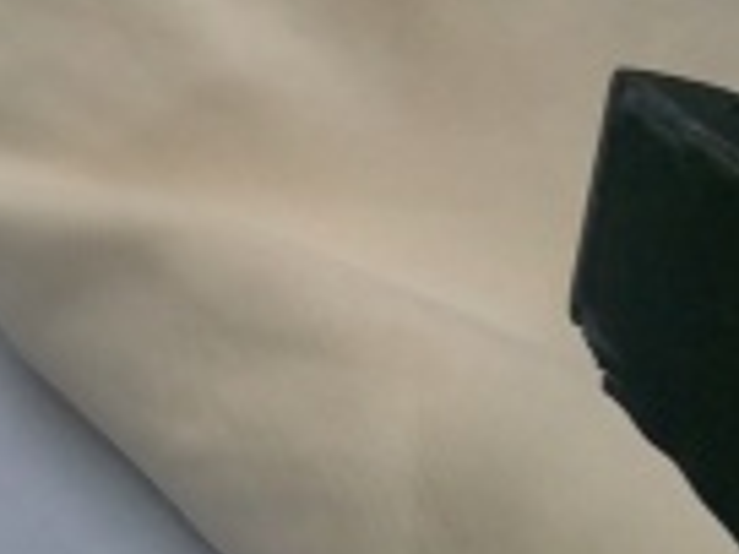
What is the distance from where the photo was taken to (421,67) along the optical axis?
0.175m

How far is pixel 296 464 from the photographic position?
14.9cm

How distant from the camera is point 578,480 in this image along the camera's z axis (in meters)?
0.149

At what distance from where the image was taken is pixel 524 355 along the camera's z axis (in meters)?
0.160

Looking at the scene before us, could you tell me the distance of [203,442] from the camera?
15.2 centimetres

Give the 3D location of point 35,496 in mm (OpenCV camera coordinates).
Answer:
(-45, 30, 154)

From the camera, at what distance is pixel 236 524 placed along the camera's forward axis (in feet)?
0.502

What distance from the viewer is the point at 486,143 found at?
18.3 cm

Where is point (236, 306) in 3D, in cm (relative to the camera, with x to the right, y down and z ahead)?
(-1.7, 0.4, 15.0)

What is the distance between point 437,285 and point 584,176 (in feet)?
0.113

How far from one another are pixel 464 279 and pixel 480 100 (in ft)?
0.088

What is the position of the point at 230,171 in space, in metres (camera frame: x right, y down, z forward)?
(-0.019, -0.015, 0.162)

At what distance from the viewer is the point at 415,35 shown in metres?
0.173

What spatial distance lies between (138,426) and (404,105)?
6.1 cm

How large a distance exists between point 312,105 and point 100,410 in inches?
2.05

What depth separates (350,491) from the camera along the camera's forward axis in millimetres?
148

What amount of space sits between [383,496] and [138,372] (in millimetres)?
35
